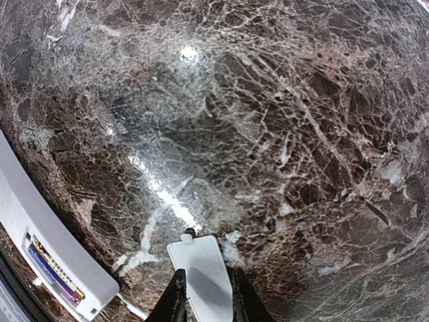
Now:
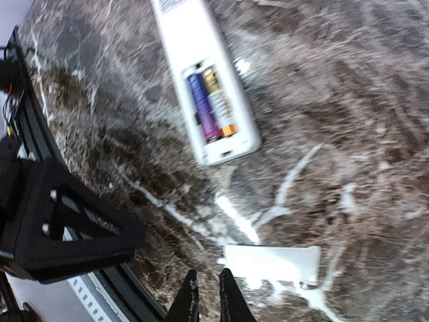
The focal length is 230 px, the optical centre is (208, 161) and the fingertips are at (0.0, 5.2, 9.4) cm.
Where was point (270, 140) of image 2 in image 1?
[127, 171]
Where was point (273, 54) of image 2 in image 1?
[137, 52]
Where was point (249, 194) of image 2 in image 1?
[111, 235]
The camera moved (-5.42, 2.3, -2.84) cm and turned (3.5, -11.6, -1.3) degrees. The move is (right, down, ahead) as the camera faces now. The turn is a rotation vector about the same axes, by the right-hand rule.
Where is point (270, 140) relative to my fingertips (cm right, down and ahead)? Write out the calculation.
Match in image 1: (127, 171)
Lens distortion: small
Without the rotation = (127, 171) rotated by (-3.5, 11.6, 1.3) degrees = (176, 183)
Parallax in x = 176 - 270 = -94 px
Pixels from centre = 176 - 208 = -32 px
Depth = (focal length · move right - pixels from centre · move ahead) / parallax = (230 · (-5.42) - (-32) · (-2.84)) / (-94) = (-1246.6 - 90.88) / (-94) = -1337.48 / (-94) = 14.2 cm
Right of the camera = (x - centre x) · depth / focal length = (270 - 208) · 14.2 / 230 = 3.8 cm
Down from the camera = (y - centre y) · depth / focal length = (140 - 161) · 14.2 / 230 = -1.3 cm
From the fingertips = (right, down, depth) - fingertips = (3.8, -1.3, 14.2) - (0.0, 5.2, 9.4) = (3.8, -6.5, 4.8) cm
Between the fingers? no
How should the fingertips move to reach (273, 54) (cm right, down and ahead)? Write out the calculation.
Match in image 1: (137, 52)
Lens distortion: too large to triangulate
Depth ≈ 13.3 cm
Right of the camera ≈ 4.2 cm
Down from the camera ≈ -6.9 cm
From the fingertips = (right, down, depth) - fingertips = (4.2, -6.9, 13.3) - (0.0, 5.2, 9.4) = (4.2, -12.1, 3.9) cm
Between the fingers? no
